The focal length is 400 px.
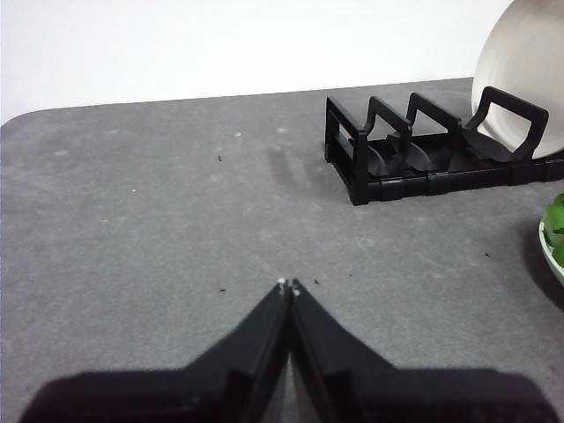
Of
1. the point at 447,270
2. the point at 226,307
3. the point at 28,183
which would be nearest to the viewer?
the point at 226,307

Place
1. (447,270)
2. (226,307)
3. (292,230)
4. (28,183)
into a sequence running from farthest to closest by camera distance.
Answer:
(28,183) > (292,230) > (447,270) > (226,307)

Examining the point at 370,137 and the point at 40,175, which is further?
the point at 370,137

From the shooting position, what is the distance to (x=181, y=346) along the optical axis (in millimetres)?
268

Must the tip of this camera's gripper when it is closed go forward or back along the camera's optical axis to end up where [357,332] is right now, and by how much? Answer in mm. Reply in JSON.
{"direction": "forward", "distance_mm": 141}

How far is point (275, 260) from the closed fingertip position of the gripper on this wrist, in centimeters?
20.8

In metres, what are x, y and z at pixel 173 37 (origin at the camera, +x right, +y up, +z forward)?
(-0.197, 0.298, 0.687)

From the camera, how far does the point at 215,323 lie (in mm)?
284

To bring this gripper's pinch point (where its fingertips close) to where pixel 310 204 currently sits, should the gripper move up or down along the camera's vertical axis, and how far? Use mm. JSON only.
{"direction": "up", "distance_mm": 35}

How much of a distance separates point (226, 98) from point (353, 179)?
0.411 m

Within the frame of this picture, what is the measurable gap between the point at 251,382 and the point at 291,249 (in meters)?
0.281

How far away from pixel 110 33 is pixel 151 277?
51.9 centimetres

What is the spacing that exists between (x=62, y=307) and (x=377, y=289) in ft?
0.780

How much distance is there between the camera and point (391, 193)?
0.414 metres

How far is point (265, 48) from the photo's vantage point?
72.6 cm

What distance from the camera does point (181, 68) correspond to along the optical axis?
0.714 metres

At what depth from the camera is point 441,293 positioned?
0.992ft

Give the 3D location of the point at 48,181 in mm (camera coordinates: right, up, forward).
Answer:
(-281, 36, 473)

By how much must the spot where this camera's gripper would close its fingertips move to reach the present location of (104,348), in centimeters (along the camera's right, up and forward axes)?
(-12.3, -6.4, 13.6)

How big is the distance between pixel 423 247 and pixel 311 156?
21.3 cm

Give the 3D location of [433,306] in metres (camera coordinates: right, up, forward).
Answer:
(0.105, -0.069, 0.292)

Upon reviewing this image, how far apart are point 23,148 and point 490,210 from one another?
0.594m

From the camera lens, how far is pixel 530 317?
0.920ft

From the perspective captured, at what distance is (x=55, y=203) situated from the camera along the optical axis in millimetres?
428

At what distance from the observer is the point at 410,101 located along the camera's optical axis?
0.484 metres

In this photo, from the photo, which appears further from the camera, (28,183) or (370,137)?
(370,137)

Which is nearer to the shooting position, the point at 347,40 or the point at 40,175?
the point at 40,175
